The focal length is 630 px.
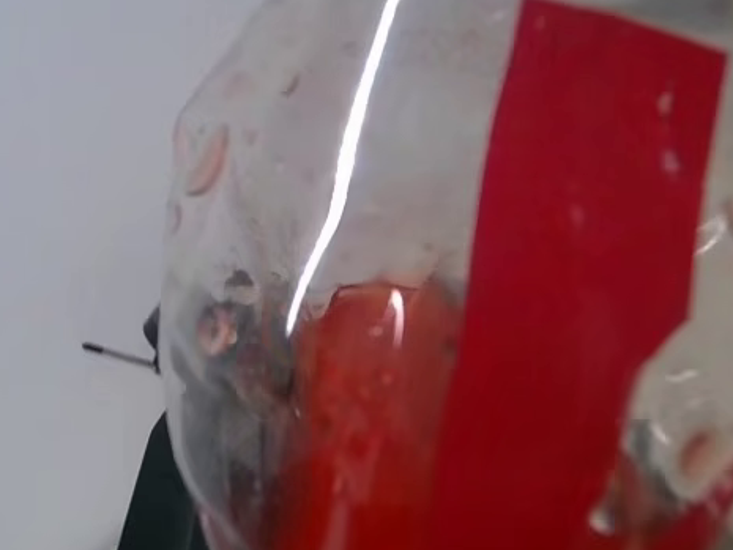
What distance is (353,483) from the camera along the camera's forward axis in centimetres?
8.6

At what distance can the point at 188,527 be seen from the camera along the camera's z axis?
6.0 cm

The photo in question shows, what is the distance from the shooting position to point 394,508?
94 mm

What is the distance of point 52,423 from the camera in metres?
0.501

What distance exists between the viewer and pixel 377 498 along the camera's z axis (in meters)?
0.090

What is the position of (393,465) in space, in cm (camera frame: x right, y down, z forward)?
(0.5, 3.3, 11.0)

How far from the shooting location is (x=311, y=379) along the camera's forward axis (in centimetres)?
10.9

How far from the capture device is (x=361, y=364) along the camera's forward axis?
13.2 centimetres

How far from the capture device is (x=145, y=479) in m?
0.065

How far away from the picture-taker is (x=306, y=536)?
2.86 inches

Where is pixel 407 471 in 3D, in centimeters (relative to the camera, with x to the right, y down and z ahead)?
(0.7, 3.6, 11.7)

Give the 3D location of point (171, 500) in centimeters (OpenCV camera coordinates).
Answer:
(-2.0, 2.3, 6.3)
